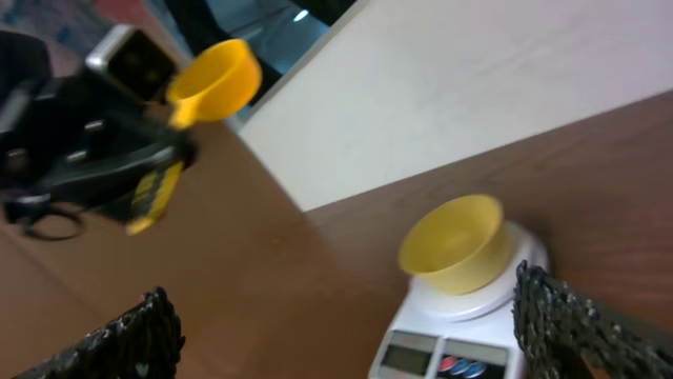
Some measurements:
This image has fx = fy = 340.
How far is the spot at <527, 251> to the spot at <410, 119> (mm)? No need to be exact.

roughly 433 mm

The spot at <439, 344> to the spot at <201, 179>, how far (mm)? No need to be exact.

roughly 858 mm

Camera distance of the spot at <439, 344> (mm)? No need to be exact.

roughly 330 mm

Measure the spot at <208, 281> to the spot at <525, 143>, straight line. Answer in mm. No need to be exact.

roughly 835 mm

